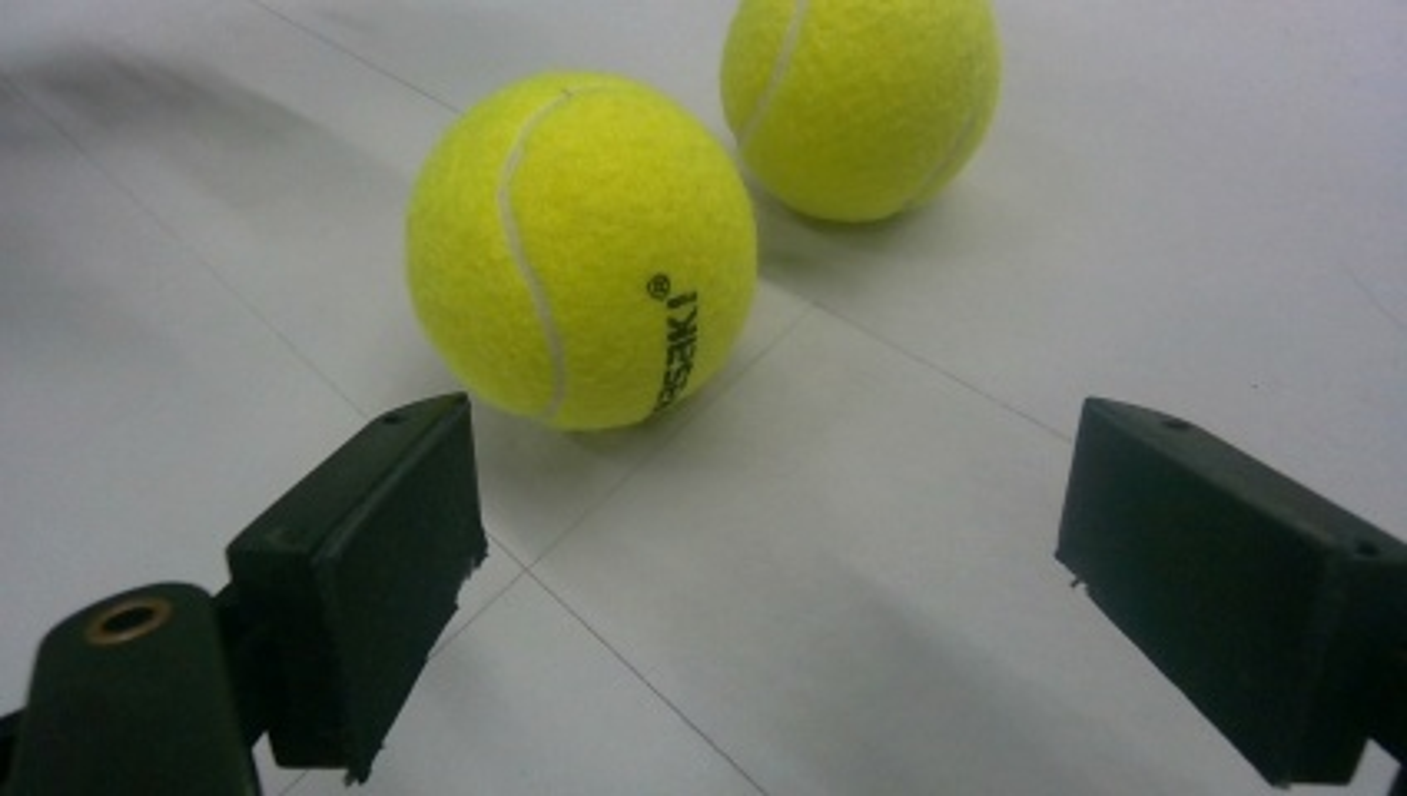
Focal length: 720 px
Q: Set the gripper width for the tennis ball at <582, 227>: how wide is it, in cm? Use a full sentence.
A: In reality, the tennis ball at <582, 227> is 6.0 centimetres wide.
